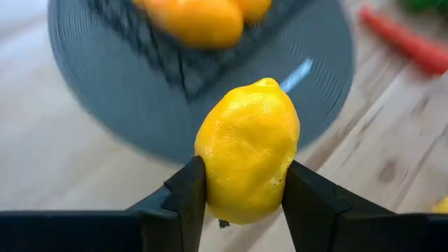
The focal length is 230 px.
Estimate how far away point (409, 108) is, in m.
0.298
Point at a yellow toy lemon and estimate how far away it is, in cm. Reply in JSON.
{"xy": [249, 151], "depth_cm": 9.5}
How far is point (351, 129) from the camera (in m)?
0.270
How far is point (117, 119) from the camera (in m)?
0.219
